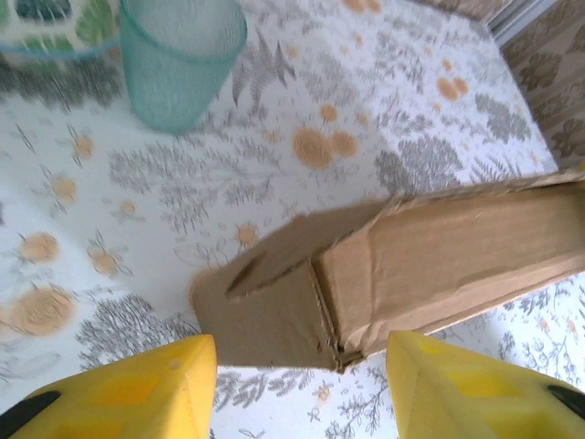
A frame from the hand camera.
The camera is 26.1 cm above the table.
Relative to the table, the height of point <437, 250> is 16.2 cm.
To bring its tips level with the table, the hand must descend 17.2 cm.
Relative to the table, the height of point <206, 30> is 7.7 cm.
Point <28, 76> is 0.0 cm above the table.
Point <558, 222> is 16.5 cm above the table.
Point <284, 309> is 13.2 cm above the table.
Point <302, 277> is 15.3 cm above the table.
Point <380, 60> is 0.0 cm above the table.
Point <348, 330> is 15.9 cm above the table.
